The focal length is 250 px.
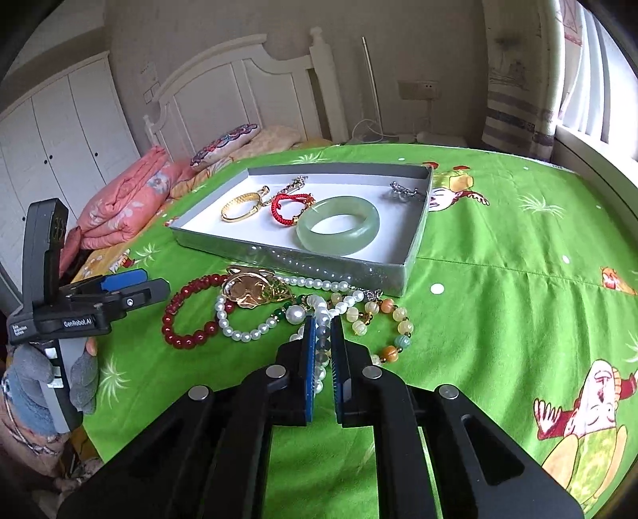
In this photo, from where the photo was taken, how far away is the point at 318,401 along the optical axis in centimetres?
12.6

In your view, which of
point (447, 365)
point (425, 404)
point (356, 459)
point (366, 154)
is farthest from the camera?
point (366, 154)

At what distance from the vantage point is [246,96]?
40.06 inches

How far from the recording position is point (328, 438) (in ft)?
0.36

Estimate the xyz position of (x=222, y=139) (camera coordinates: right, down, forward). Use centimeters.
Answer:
(-43.2, -54.5, 92.0)

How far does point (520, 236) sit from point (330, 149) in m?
0.37

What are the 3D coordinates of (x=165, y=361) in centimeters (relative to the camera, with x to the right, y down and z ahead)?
(-13.1, 8.2, 16.6)

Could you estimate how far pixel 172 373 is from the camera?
0.16m

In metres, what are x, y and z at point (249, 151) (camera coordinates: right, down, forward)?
(-0.297, -0.465, 0.907)

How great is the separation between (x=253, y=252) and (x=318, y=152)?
30.3 cm

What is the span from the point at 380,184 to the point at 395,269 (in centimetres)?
17.6

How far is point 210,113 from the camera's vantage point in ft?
3.77

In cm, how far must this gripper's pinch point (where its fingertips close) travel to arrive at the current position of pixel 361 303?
4.8

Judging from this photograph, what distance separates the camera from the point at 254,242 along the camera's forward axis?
201 mm

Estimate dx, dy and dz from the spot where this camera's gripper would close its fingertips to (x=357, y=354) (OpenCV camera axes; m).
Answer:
(0.013, -0.003, -0.041)

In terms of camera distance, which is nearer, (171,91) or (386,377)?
(386,377)

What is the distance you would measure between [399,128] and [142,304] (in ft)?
3.63

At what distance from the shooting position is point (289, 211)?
0.29 m

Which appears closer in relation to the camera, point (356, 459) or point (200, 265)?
point (356, 459)

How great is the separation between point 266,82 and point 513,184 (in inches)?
45.72

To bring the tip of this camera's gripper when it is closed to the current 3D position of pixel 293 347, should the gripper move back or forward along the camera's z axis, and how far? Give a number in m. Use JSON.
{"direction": "back", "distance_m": 0.035}

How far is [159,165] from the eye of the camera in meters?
1.01

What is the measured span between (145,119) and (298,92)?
4.548 ft

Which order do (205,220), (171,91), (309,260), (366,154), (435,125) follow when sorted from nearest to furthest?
(309,260)
(205,220)
(366,154)
(435,125)
(171,91)

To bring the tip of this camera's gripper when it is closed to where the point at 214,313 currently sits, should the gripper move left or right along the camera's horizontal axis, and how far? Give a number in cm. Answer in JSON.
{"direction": "left", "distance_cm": 9.3}

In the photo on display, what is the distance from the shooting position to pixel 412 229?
0.705 ft

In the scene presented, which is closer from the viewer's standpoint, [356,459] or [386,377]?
[386,377]
